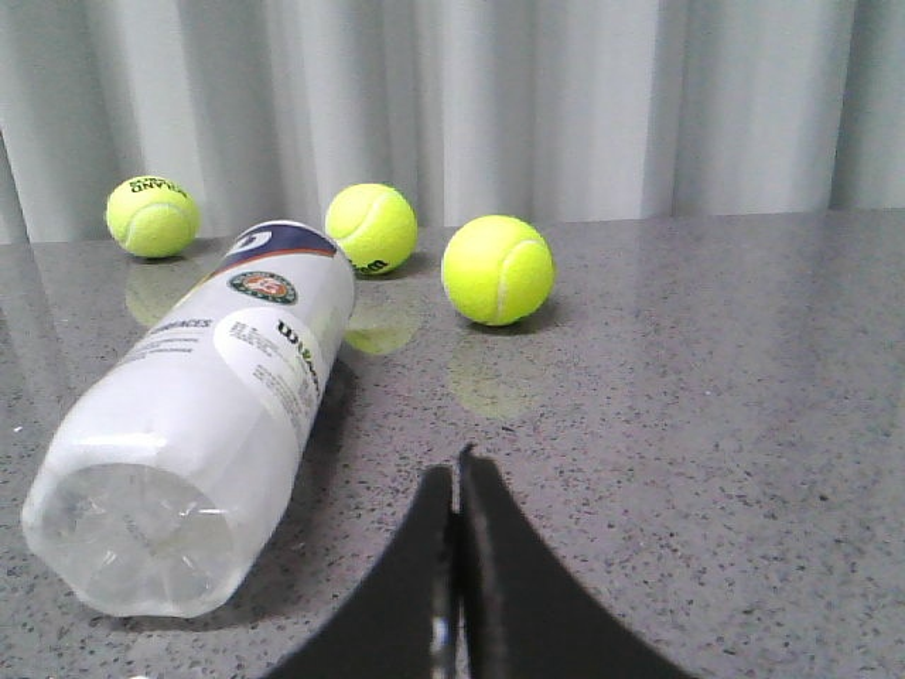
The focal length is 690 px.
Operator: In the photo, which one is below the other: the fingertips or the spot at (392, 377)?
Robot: the fingertips
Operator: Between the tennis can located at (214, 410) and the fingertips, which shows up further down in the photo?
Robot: the fingertips
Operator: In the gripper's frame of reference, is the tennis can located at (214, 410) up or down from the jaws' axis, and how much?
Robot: down 27 mm
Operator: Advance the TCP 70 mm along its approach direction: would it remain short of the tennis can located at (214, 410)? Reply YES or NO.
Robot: YES
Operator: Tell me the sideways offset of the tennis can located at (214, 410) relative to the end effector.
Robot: left 73 mm
